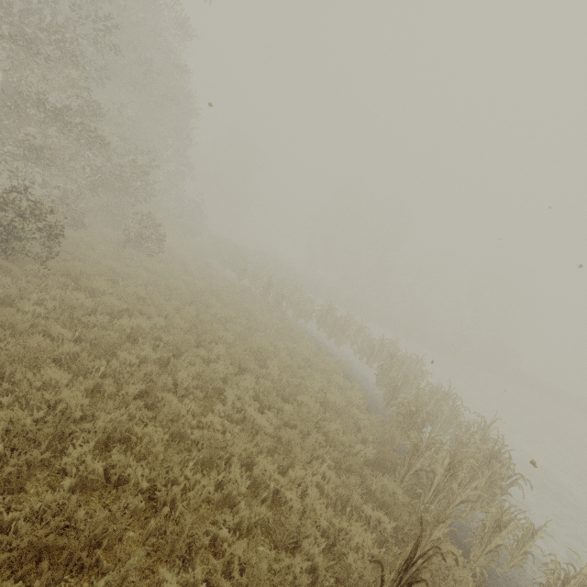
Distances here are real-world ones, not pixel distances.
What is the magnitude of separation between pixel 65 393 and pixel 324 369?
8.81 meters

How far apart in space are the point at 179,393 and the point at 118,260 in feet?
29.5

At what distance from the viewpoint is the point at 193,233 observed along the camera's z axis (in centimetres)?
2981

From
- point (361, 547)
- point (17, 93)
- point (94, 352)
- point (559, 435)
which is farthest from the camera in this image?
point (559, 435)

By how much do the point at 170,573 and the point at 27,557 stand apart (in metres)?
1.45

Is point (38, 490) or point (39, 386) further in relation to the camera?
point (39, 386)

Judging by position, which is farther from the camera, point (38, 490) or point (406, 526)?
point (406, 526)

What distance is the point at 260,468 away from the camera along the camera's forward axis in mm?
5258

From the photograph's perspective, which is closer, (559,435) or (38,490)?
(38,490)

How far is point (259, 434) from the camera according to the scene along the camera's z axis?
6.56 meters

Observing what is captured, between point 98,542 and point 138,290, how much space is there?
798 centimetres

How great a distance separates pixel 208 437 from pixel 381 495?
352 centimetres

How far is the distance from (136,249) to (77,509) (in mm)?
14589

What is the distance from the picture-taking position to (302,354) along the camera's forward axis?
1188 cm

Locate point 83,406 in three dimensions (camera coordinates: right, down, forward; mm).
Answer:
(-3662, 1970, 5105)

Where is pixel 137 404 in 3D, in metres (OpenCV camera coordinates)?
(-3.06, 2.16, 5.74)

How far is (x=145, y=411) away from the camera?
516cm

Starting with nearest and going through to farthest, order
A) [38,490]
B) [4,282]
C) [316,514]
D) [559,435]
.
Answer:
1. [38,490]
2. [316,514]
3. [4,282]
4. [559,435]

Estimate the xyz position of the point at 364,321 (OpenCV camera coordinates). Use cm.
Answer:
(749, 295, 3094)

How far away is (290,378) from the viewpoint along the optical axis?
946 centimetres

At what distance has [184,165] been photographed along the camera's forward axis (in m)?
22.0
